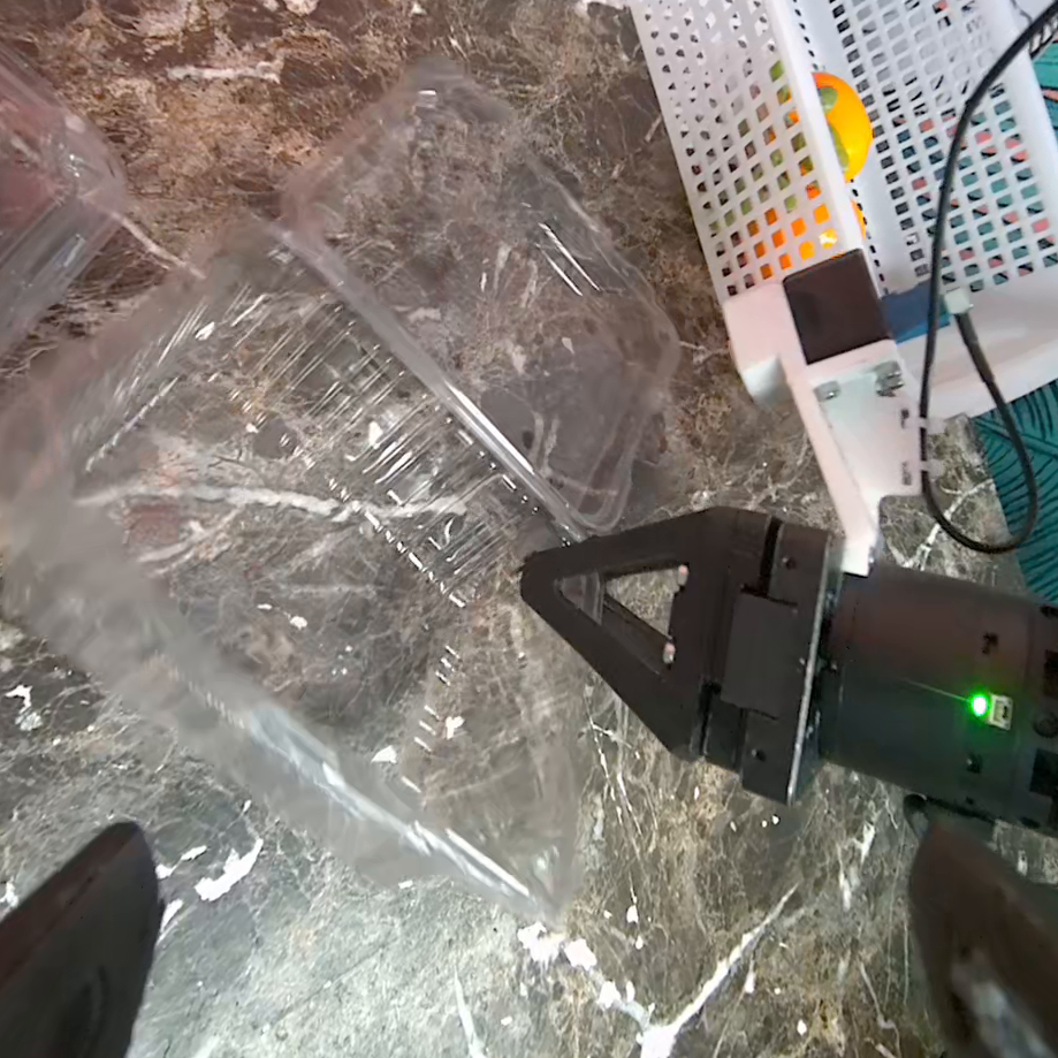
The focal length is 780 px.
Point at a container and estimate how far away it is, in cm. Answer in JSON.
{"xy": [273, 478], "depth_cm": 27.2}
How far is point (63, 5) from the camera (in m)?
0.266
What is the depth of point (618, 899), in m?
0.315
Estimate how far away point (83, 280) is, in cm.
25.1
